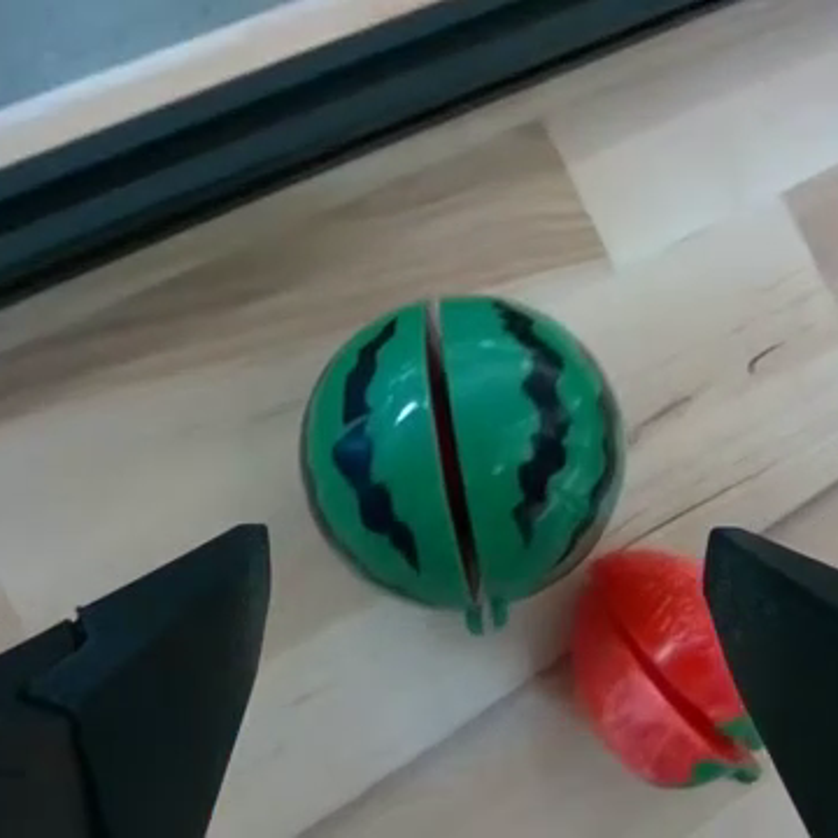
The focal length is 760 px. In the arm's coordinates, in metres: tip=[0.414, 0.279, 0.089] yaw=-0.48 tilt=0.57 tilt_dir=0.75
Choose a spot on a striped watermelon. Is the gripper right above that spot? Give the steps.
Striped watermelon: at (459, 485)
Where the gripper would land: (461, 558)
Offset right in the picture ~ -0.002 m
Offset up in the picture ~ 0.012 m
Picture right, in the arm's axes = (cos(yaw), sin(yaw)) = (cos(-0.48), sin(-0.48)) = (0.887, -0.462)
Picture up, in the arm's axes = (-sin(yaw), cos(yaw)) = (0.462, 0.887)
Move = offset right * picture right + offset up * picture up = -0.002 * (0.887, -0.462) + 0.012 * (0.462, 0.887) = (0.004, 0.012) m
Target = tip + move = (0.414, 0.279) + (0.004, 0.012) = (0.418, 0.291) m
Length of the move = sqrt(0.004**2 + 0.012**2) = 0.013 m
Lined up (within 0.02 m)? 0.013 < 0.02, so yes
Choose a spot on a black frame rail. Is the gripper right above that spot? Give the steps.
Black frame rail: at (138, 199)
Where the gripper would land: (461, 558)
Offset right in the picture ~ -0.060 m
Offset up in the picture ~ 0.075 m
Picture right, in the arm's axes = (cos(yaw), sin(yaw)) = (cos(-0.48), sin(-0.48)) = (0.887, -0.462)
Picture up, in the arm's axes = (-sin(yaw), cos(yaw)) = (0.462, 0.887)
Move = offset right * picture right + offset up * picture up = -0.060 * (0.887, -0.462) + 0.075 * (0.462, 0.887) = (-0.019, 0.094) m
Target = tip + move = (0.414, 0.279) + (-0.019, 0.094) = (0.395, 0.373) m
Length of the move = sqrt((-0.019)**2 + 0.094**2) = 0.096 m
Lined up (within 0.02 m)? 0.096 >= 0.02, so no
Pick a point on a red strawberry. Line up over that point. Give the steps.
Red strawberry: at (664, 666)
Where the gripper would land: (461, 558)
Offset right in the picture ~ 0.046 m
Offset up in the picture ~ -0.022 m
Picture right, in the arm's axes = (cos(yaw), sin(yaw)) = (cos(-0.48), sin(-0.48)) = (0.887, -0.462)
Picture up, in the arm's axes = (-sin(yaw), cos(yaw)) = (0.462, 0.887)
Move = offset right * picture right + offset up * picture up = 0.046 * (0.887, -0.462) + (-0.022) * (0.462, 0.887) = (0.031, -0.041) m
Target = tip + move = (0.414, 0.279) + (0.031, -0.041) = (0.445, 0.238) m
Length of the move = sqrt(0.031**2 + (-0.041)**2) = 0.051 m
Lined up before moving (within 0.02 m)? 0.051 >= 0.02, so no
